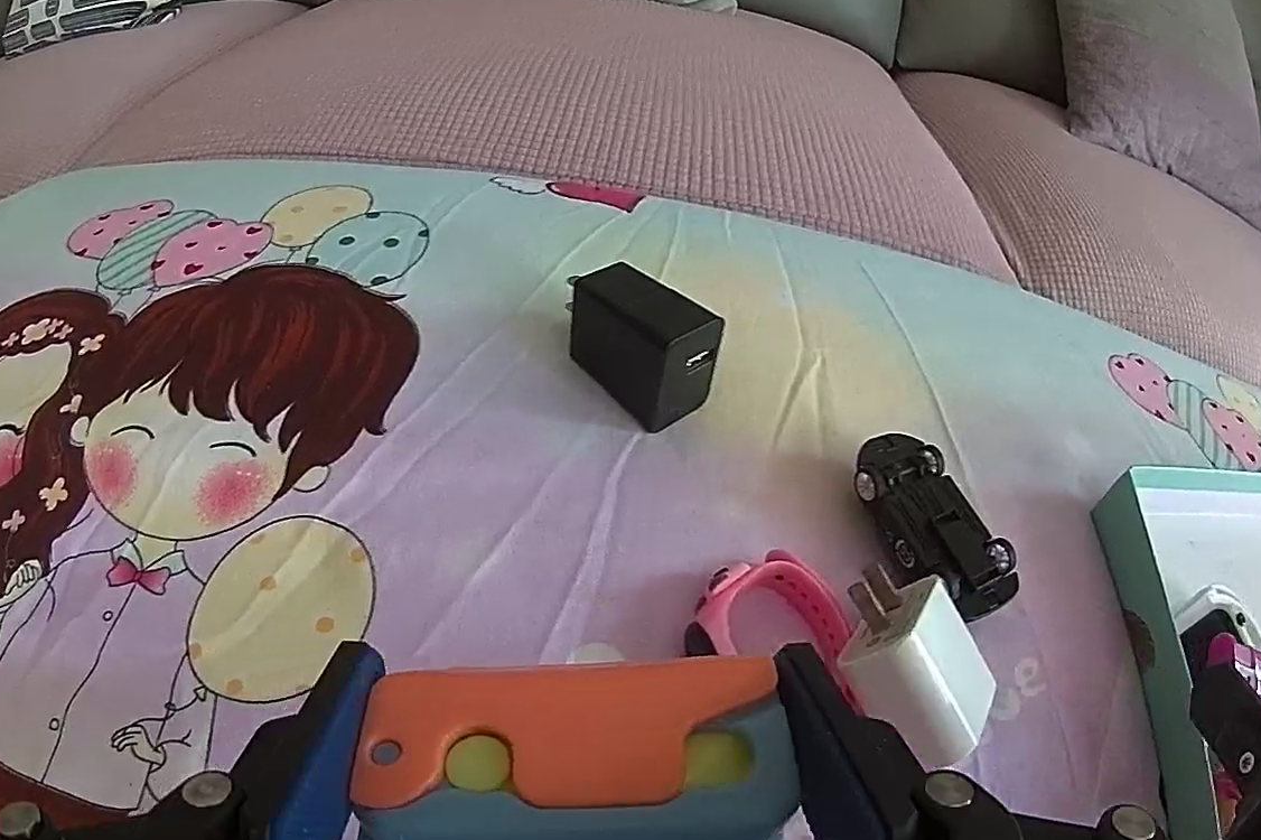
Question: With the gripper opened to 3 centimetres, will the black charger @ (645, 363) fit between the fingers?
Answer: no

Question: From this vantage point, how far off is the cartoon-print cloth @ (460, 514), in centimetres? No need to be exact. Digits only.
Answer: 22

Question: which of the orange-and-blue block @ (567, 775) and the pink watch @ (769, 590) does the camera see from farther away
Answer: pink watch

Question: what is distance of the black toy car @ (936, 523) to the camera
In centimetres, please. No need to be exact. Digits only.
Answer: 20

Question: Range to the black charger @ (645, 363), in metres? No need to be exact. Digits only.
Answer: 0.23

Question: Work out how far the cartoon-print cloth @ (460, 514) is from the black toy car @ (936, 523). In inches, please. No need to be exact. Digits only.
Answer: 6

